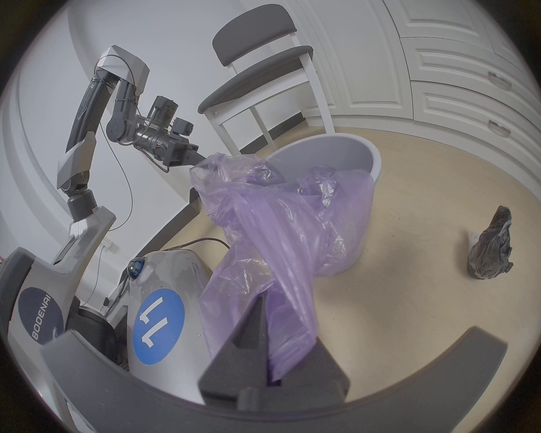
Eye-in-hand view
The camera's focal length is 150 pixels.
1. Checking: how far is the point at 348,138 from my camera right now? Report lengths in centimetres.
Approx. 21.9 centimetres.
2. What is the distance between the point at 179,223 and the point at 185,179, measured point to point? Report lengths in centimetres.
Approx. 36.0 centimetres.
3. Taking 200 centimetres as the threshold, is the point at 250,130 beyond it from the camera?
No.
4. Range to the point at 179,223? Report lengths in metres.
Approx. 0.858 metres.
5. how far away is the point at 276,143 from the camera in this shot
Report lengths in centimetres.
Approx. 110.3 centimetres.
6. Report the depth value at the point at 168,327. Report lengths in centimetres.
Approx. 10.9 centimetres.
